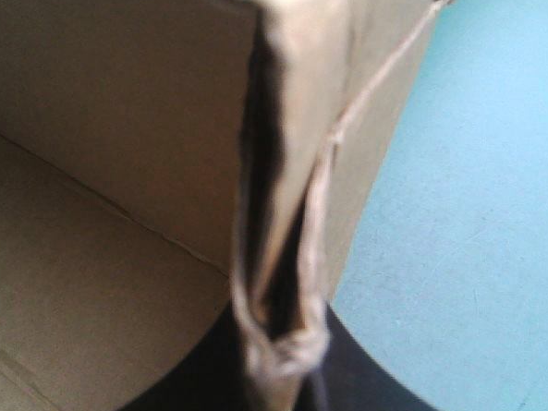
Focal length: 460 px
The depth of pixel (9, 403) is 9 inches.
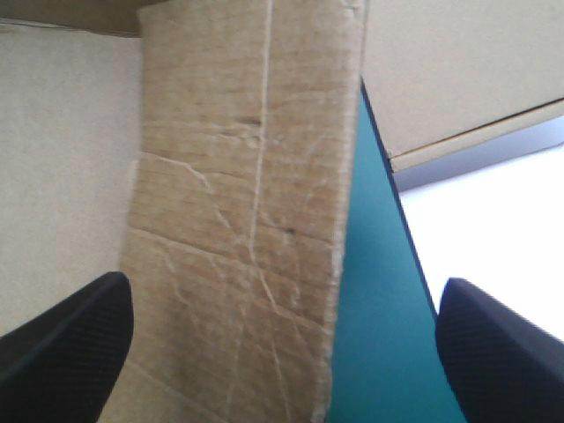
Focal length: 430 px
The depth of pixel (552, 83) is 8 inches.
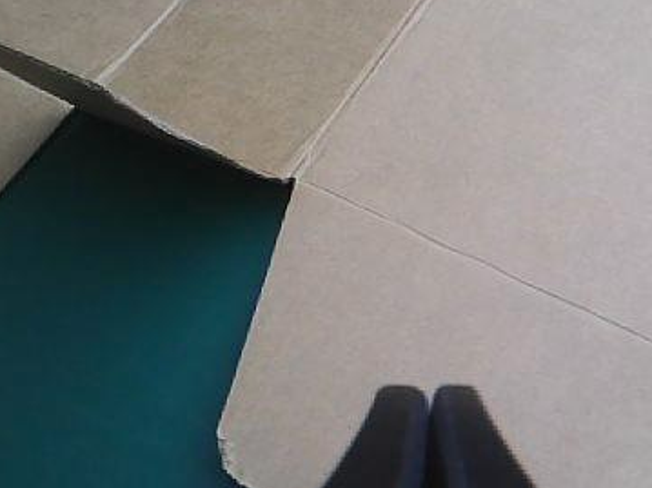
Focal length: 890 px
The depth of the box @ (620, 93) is 13 inches.
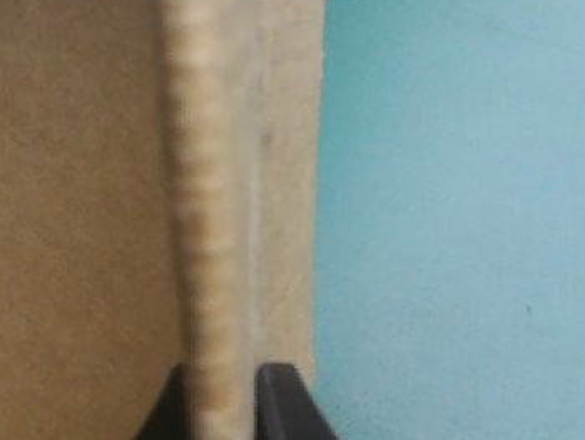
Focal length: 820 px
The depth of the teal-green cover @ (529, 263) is 17 inches.
